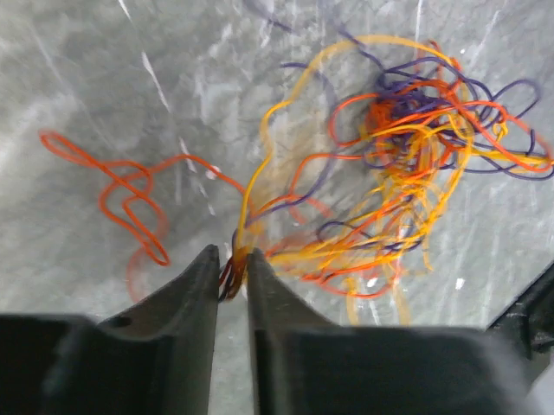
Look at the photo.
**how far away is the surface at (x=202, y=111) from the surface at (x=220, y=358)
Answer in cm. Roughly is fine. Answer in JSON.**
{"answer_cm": 13}

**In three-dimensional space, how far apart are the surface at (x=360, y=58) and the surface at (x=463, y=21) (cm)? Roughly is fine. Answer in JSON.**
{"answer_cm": 10}

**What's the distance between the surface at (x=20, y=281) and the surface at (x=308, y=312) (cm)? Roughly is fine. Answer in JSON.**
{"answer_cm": 13}

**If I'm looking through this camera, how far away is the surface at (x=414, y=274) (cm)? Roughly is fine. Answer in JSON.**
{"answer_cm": 29}

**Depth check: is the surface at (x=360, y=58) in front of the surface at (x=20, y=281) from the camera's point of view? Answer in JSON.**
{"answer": false}

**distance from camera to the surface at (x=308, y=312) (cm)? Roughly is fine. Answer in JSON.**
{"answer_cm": 8}

